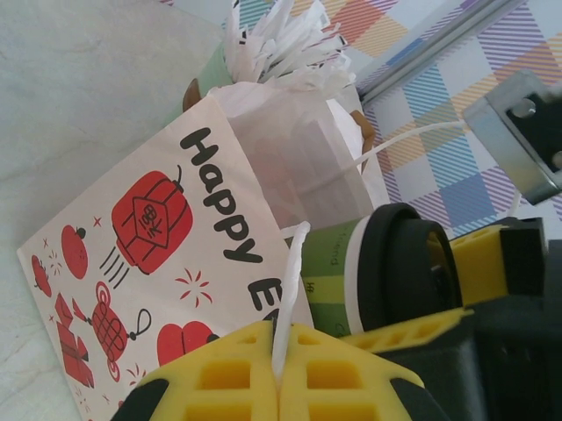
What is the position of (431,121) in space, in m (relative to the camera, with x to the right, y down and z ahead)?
(0.346, -0.201, 0.763)

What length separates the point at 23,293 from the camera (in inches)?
12.02

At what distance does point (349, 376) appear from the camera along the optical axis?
70 mm

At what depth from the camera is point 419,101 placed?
787mm

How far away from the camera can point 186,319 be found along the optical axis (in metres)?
0.178

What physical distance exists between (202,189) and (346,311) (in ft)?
0.284

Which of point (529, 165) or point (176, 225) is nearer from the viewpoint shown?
point (529, 165)

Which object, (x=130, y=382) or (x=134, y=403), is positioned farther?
(x=130, y=382)

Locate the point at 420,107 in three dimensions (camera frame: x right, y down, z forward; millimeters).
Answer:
(330, -239, 785)

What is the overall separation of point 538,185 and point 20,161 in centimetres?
41.1

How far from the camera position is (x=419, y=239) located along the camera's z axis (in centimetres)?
14.6

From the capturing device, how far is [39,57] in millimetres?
387

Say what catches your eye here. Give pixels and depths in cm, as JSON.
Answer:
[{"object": "takeout coffee", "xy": [386, 271], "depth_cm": 14.2}, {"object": "bag", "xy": [158, 254], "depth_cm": 18.7}]

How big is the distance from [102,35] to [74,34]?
0.114 ft

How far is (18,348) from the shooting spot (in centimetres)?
29.1

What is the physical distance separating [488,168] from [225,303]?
68.5 cm

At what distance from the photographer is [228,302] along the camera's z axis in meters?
0.162

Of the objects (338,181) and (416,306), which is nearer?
(416,306)
